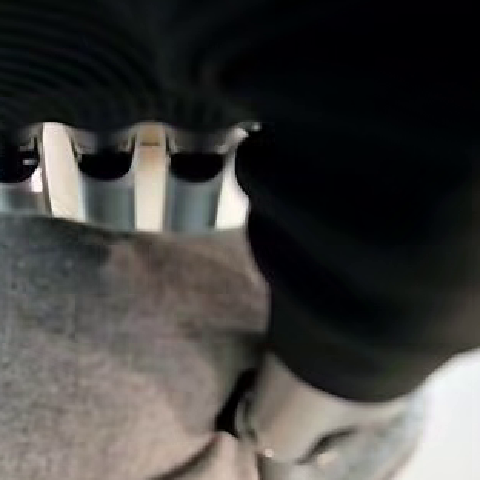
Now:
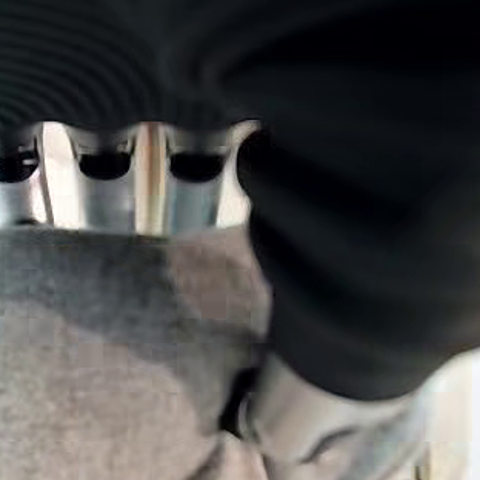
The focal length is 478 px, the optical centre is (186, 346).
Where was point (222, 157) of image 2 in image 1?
on the gripper
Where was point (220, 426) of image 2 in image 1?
moved
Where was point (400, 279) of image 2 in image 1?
on the gripper
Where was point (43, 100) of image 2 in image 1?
on the gripper
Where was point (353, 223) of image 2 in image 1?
on the gripper
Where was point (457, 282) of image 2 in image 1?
on the gripper
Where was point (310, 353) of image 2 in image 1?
on the gripper
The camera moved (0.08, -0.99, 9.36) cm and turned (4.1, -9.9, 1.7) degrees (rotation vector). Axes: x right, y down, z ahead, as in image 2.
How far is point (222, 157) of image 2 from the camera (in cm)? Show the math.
Same point in image 1: it moves with the camera, so can't triangulate
Estimated depth ≈ 10.7 cm
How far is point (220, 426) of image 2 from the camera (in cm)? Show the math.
Same point in image 1: it moved, so can't triangulate
Estimated depth ≈ 10.9 cm
